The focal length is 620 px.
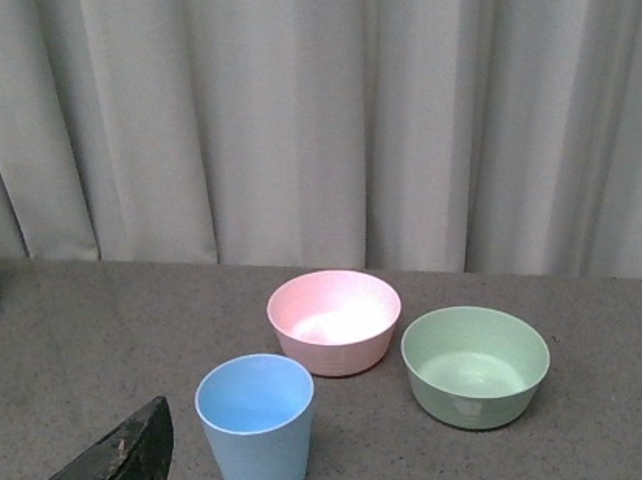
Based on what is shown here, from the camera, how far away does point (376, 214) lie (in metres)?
0.703

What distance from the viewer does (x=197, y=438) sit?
48.2 centimetres

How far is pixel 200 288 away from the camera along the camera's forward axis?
2.238 feet

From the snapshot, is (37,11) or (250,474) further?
(37,11)

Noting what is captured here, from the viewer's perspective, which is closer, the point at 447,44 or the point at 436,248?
the point at 447,44

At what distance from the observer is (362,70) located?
0.620m

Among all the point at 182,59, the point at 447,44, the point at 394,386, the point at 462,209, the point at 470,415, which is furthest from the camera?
the point at 462,209

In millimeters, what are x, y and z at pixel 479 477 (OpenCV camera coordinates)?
(115, 173, 432)

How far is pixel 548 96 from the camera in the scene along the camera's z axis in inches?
24.36

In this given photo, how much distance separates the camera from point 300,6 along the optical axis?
0.582m

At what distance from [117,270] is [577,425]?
0.518 m

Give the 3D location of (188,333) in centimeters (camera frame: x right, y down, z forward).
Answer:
(-12.9, 9.2, 60.9)

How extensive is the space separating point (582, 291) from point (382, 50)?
13.06 inches

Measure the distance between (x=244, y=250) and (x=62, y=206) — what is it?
206 millimetres

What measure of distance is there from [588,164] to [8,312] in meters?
0.634

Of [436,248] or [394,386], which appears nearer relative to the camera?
[394,386]

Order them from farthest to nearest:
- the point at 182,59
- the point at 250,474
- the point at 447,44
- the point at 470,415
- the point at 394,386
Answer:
the point at 182,59
the point at 447,44
the point at 394,386
the point at 470,415
the point at 250,474

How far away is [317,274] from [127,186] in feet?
0.769

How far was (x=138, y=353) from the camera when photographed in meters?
0.585

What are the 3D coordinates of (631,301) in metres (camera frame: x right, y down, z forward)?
(0.330, 0.065, 0.631)

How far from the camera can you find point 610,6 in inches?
22.72

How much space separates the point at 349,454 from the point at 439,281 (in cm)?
27.4

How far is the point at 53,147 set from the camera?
2.227 ft
